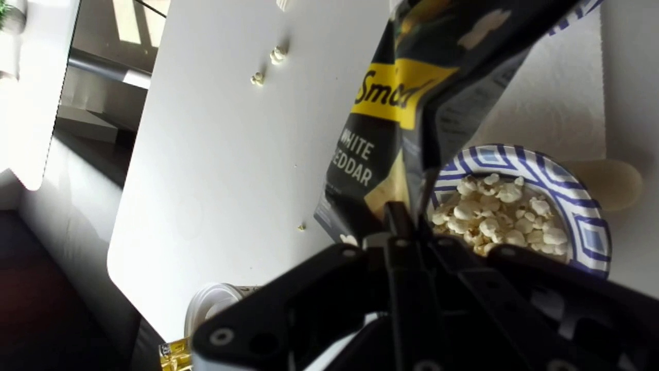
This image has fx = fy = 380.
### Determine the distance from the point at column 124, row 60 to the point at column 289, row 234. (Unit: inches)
~93.8 in

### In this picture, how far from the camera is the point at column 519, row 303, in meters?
Approximately 0.092 m.

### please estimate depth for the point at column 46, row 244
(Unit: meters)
1.584 m, roughly.

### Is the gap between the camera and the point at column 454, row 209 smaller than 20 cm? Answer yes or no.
no

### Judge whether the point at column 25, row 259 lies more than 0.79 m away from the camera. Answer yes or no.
yes

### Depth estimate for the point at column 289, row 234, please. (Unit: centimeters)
Around 44.9 cm.

